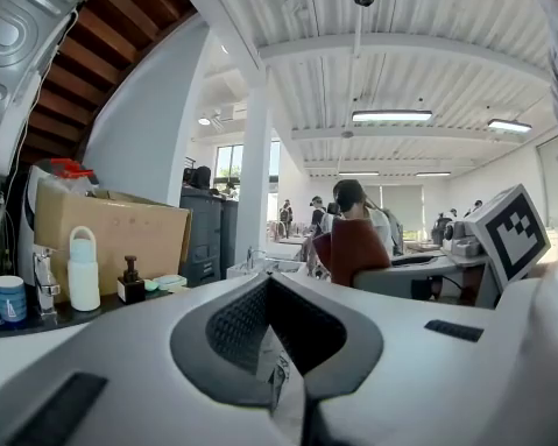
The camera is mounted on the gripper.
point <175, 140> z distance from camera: 34 in
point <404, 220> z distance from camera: 144 in
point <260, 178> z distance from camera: 65 in
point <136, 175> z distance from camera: 38 in
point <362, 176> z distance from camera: 159 in
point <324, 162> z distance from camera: 170 in
